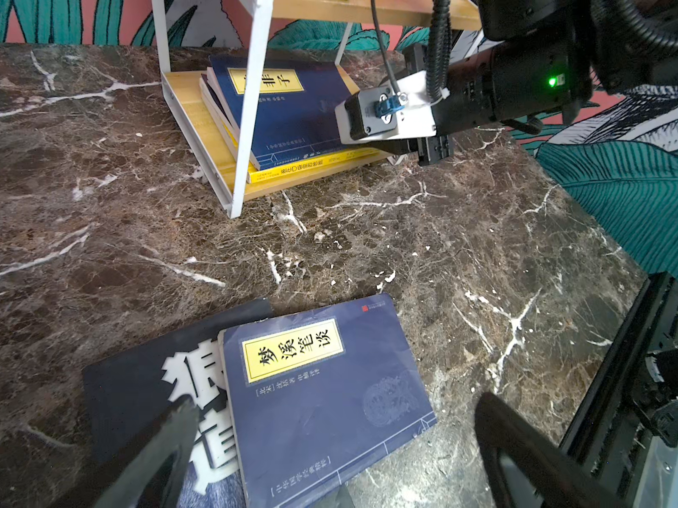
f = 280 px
(1) At which pixel can you see a black book, and how far away, in cm?
Solution: [134, 386], 21.4cm
(2) Check: point [244, 335] nearer than 35cm to camera?
Solution: yes
